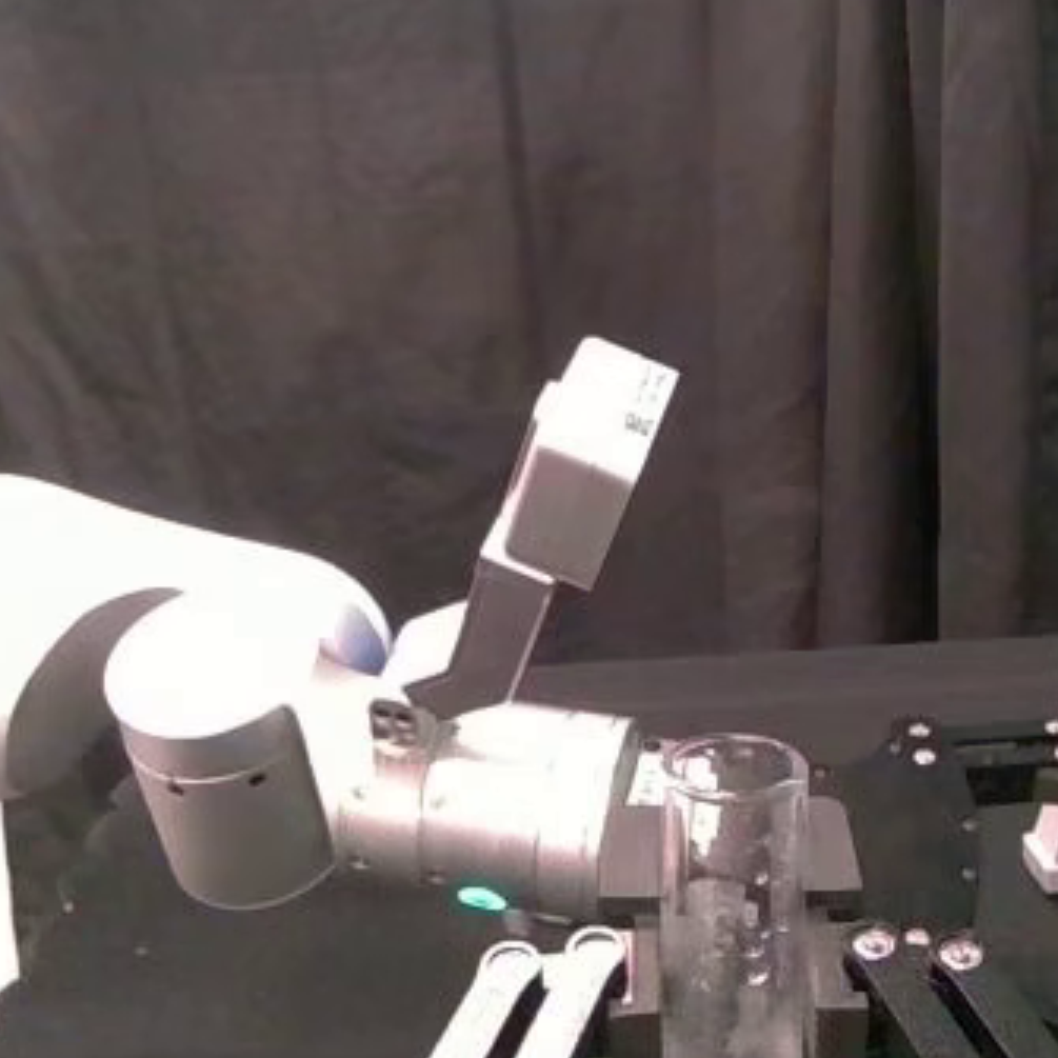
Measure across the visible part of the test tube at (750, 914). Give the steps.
Real span ~ 1.7 cm
Edge pixels: (660, 916), (802, 913)
Span in pixels = sqrt((802 - 660)**2 + (916 - 913)**2) = 142 px
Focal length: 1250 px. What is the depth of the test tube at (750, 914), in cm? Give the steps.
Distance = focal length * real span / span in pixels = 1250 * 1.7 / 142 = 15.0 cm
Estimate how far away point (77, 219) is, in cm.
125.7
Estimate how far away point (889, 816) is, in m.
0.34
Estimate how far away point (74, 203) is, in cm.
125.2
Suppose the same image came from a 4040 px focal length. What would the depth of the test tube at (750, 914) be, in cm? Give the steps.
Distance = focal length * real span / span in pixels = 4040 * 1.7 / 142 = 48.4 cm
